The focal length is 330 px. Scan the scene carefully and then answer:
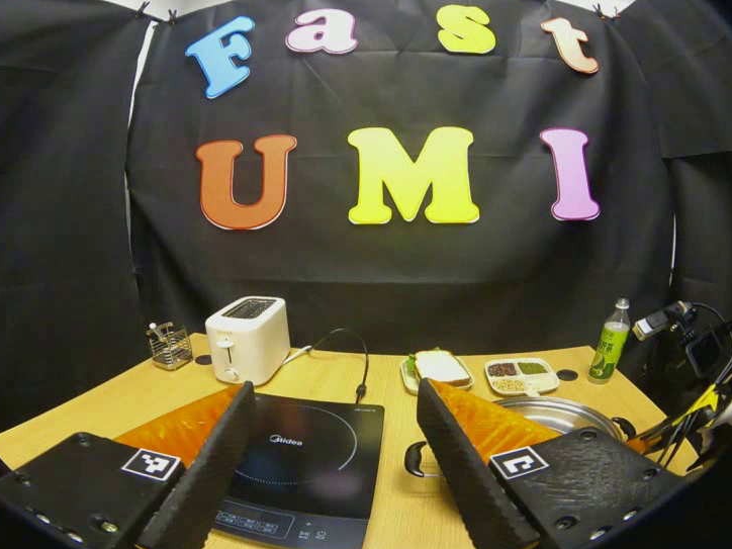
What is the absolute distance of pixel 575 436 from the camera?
0.245 feet

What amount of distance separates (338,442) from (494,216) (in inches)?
27.83

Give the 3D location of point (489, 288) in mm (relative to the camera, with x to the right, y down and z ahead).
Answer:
(336, 48, 833)

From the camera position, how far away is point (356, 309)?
2.841 feet

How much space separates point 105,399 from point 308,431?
414 mm

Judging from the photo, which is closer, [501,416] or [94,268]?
[501,416]

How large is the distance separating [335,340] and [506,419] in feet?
2.617

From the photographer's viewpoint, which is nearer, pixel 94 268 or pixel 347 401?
pixel 347 401

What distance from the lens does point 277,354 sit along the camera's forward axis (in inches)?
26.63

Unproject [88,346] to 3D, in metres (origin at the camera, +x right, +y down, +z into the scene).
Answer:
(-0.792, 0.265, 0.657)

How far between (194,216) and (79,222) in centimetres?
36.3

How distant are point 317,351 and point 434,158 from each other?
2.143 feet

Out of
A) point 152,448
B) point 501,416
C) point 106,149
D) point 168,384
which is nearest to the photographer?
point 152,448

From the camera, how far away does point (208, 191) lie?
82.5cm

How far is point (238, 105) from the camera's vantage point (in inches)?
31.03

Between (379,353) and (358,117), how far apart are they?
2.453ft

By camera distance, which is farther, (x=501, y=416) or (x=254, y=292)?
(x=254, y=292)

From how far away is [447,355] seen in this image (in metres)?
0.686

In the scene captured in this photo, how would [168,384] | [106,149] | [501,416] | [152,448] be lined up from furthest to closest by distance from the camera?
[106,149] → [168,384] → [501,416] → [152,448]

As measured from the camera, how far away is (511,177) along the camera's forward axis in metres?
0.776

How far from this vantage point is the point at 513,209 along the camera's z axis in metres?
0.790

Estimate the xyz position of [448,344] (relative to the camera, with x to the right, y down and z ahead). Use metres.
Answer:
(0.231, 0.224, 0.867)

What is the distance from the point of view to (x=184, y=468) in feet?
0.221
